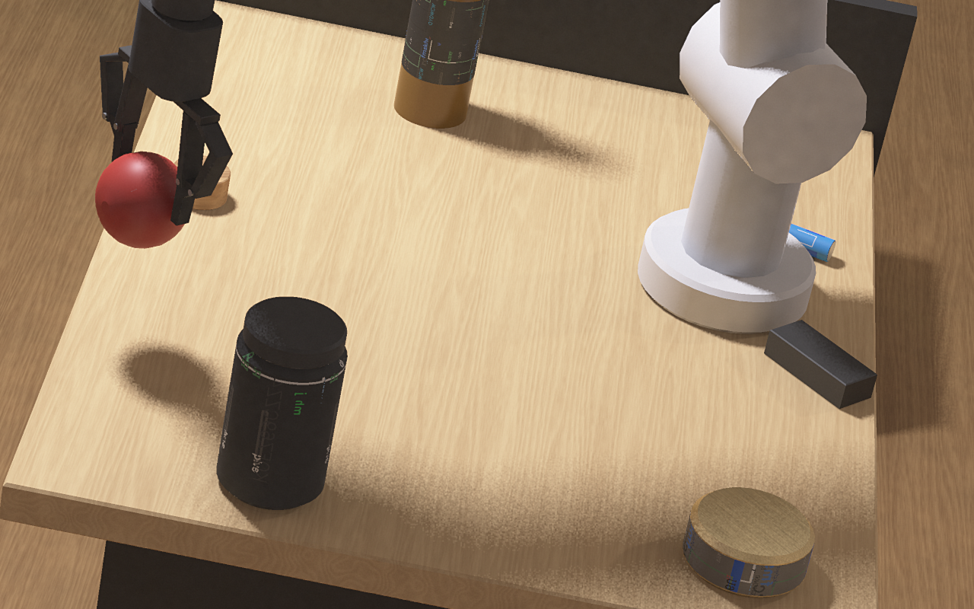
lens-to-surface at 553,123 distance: 2.7 metres
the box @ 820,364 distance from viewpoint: 2.4 metres
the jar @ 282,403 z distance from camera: 2.1 metres
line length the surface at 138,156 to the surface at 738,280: 0.5 metres
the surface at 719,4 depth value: 2.5 metres
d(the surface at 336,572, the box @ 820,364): 0.4 metres
